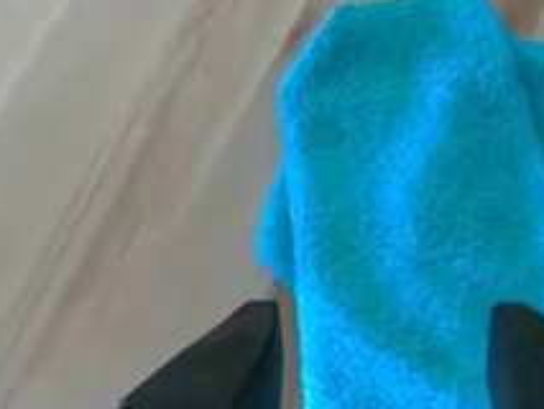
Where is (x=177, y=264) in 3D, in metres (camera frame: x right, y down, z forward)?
(-0.036, 0.023, 0.323)

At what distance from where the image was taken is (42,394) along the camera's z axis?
31.8 cm

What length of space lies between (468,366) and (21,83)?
0.213 metres

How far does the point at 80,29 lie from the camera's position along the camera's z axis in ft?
1.153

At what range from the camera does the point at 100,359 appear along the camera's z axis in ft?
1.044

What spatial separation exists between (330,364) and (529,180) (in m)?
0.095

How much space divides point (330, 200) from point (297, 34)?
81 millimetres

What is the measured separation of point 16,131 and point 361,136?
0.144m

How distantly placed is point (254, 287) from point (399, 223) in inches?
2.50

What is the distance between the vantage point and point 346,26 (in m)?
0.308

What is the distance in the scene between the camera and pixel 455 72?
29.7cm

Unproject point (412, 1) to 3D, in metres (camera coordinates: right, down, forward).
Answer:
(0.054, -0.078, 0.314)

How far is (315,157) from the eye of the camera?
29.8 cm

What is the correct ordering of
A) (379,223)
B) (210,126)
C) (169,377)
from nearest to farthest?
(169,377)
(379,223)
(210,126)

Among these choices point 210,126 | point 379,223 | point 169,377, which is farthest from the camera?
point 210,126

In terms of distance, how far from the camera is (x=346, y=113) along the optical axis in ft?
0.985

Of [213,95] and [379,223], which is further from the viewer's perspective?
[213,95]

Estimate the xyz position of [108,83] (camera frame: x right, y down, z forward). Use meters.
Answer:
(-0.066, -0.050, 0.344)

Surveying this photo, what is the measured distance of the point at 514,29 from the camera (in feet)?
1.066

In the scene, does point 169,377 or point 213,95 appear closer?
point 169,377

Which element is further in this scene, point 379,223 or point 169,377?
point 379,223

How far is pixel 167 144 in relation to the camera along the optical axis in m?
0.334

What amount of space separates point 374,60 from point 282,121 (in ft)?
0.134
